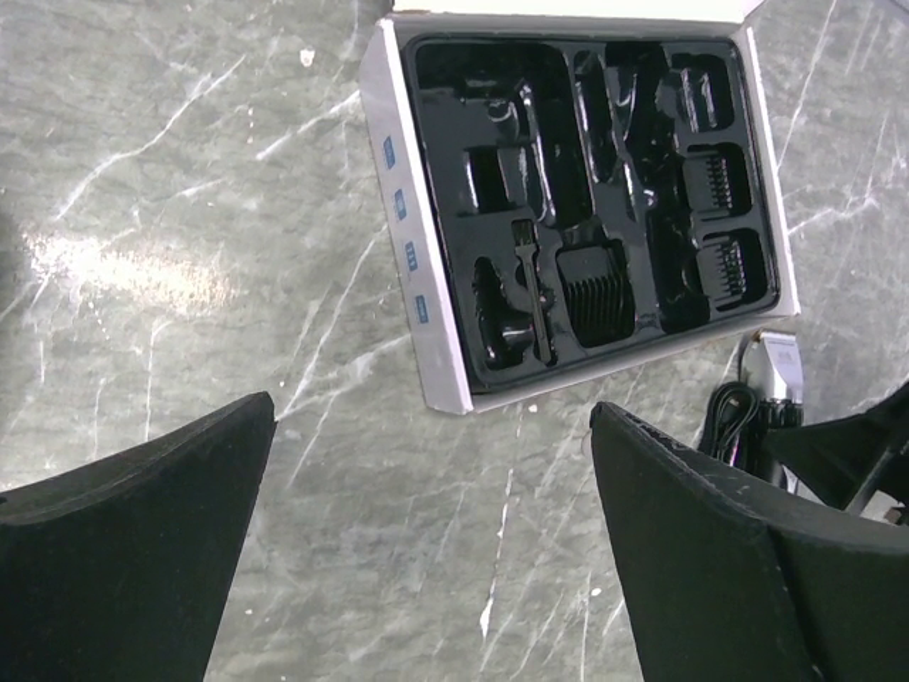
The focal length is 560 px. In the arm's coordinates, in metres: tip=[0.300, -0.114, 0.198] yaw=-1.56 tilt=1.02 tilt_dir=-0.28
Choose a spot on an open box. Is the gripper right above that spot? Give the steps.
Open box: at (412, 284)
Spot straight below the gripper: (305, 395)
Gap right in the image ~ 0.052 m
Gap up in the image ~ 0.063 m
Image right, in the arm's axes = (cos(yaw), sin(yaw)) = (cos(-1.56), sin(-1.56)) = (0.011, -1.000)
Image up, in the arm's axes = (-sin(yaw), cos(yaw)) = (1.000, 0.011)
Move = gap right * image right + gap up * image up = 0.052 * (0.011, -1.000) + 0.063 * (1.000, 0.011) = (0.064, -0.051) m
New position = tip + move = (0.300, -0.114) + (0.064, -0.051) = (0.364, -0.165) m
Distance to move = sqrt(0.064**2 + (-0.051)**2) = 0.082 m
Lined up (within 0.02 m)? 0.082 >= 0.02, so no
